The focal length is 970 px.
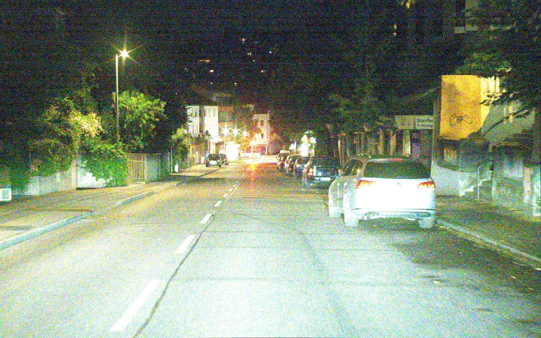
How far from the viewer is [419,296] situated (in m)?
10.3

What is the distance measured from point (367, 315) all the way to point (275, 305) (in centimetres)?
99

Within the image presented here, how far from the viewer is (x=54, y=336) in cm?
803

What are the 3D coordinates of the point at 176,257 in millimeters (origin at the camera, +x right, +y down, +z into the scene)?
(-1317, 1306, 13753)

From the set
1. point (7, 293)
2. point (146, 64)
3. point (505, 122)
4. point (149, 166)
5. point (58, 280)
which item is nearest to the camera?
point (7, 293)

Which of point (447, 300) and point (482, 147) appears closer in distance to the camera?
point (447, 300)

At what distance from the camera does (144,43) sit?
51151mm

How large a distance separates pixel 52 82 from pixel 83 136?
246 centimetres

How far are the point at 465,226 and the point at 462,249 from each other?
11.7 ft

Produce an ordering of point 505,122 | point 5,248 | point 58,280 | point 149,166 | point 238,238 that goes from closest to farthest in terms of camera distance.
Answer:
point 58,280
point 5,248
point 238,238
point 505,122
point 149,166

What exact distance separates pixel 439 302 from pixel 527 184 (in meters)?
13.3

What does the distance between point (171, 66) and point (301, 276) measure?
40.4 metres

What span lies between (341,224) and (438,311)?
10501 millimetres

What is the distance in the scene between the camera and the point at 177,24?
5148cm

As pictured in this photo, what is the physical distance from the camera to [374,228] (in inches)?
758

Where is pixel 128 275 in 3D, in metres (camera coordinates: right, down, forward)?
(-1.73, 1.35, 11.92)

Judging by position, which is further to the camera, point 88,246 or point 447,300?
point 88,246

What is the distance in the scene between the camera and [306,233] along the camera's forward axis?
17.9 m

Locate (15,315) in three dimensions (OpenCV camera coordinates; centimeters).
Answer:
(-240, 141, 916)

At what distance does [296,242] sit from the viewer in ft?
52.8

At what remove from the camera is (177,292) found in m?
10.4

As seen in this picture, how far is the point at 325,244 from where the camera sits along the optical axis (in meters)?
15.9

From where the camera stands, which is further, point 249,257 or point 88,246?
point 88,246
